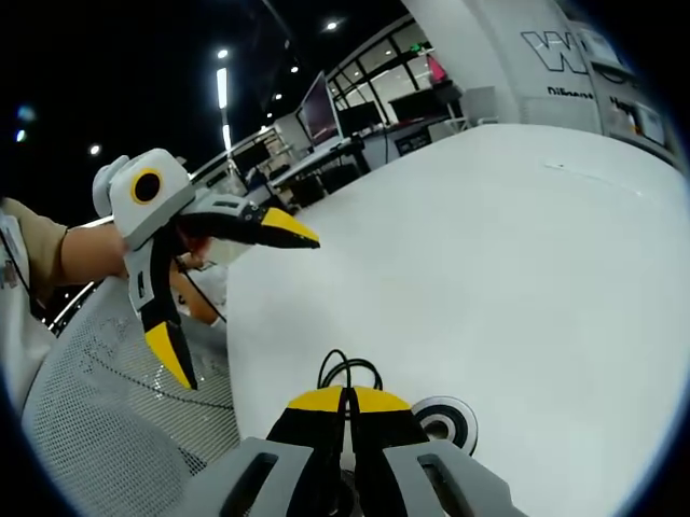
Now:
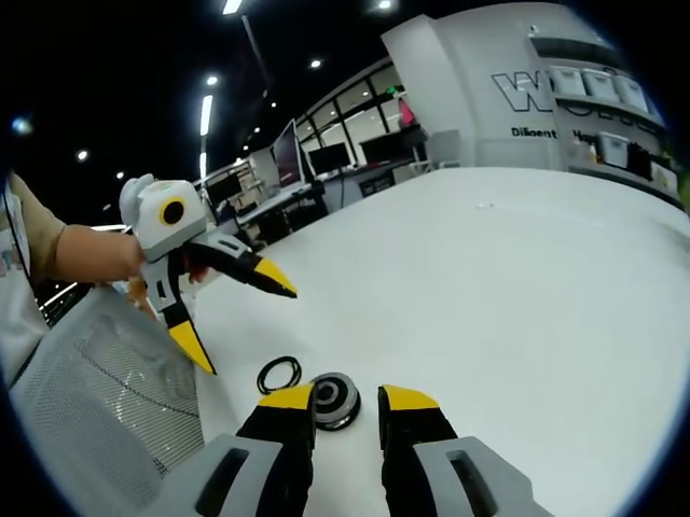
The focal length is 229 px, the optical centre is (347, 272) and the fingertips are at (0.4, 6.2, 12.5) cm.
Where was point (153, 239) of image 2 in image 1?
[131, 223]
